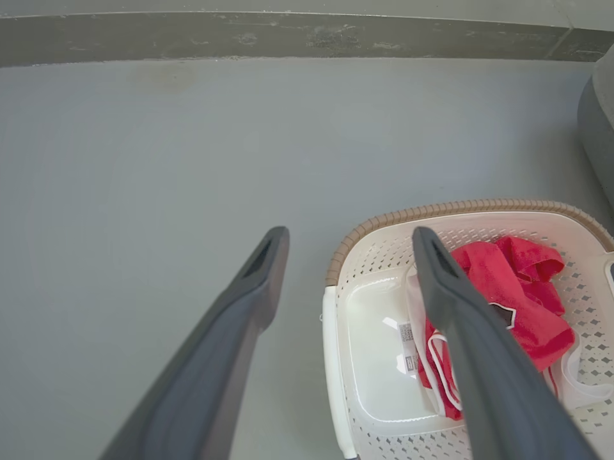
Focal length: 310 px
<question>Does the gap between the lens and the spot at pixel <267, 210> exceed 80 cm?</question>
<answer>No.</answer>
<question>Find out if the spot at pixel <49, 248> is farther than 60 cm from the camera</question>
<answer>No.</answer>
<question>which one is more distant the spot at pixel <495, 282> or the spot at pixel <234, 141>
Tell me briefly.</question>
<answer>My answer is the spot at pixel <234, 141>.</answer>
